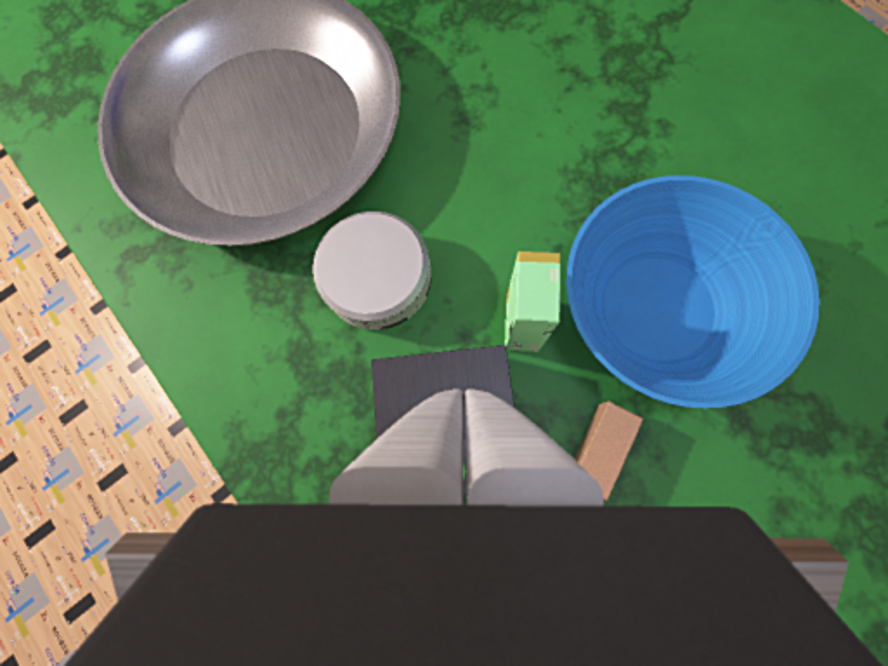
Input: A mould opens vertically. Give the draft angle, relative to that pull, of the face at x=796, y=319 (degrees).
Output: 29
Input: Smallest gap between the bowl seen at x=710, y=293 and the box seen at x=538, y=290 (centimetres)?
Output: 1
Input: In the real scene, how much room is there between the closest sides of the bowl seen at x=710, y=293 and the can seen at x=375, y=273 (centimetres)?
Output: 10
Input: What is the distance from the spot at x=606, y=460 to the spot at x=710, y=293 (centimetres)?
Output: 15
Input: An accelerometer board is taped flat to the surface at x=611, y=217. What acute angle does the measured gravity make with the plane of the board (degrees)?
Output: 31
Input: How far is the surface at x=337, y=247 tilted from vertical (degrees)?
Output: 90
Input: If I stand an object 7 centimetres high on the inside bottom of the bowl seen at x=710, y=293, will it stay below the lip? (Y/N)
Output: N
